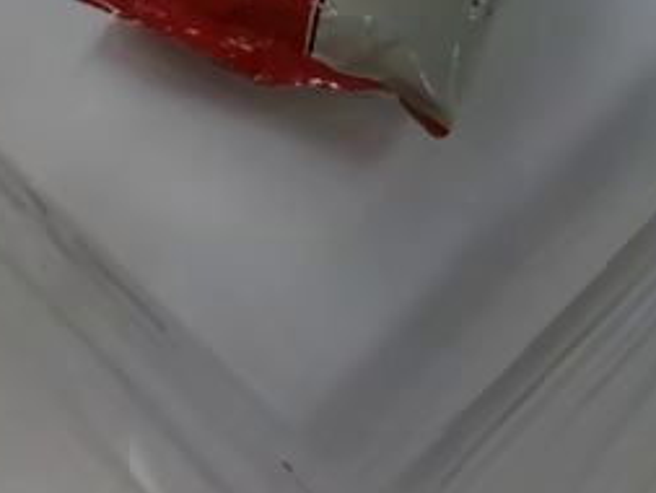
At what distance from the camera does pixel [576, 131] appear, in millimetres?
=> 359 millimetres
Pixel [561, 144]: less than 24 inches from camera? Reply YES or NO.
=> YES
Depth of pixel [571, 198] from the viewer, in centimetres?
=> 34.5 centimetres
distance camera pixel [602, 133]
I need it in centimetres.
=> 35.9 centimetres
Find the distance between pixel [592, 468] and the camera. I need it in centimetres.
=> 29.9 centimetres
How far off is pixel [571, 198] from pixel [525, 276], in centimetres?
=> 4.3 centimetres
